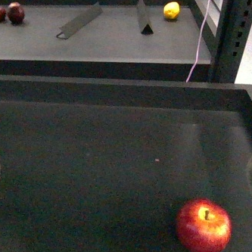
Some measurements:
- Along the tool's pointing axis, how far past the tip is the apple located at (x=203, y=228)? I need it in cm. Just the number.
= 21.0
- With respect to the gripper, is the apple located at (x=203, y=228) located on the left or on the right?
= right
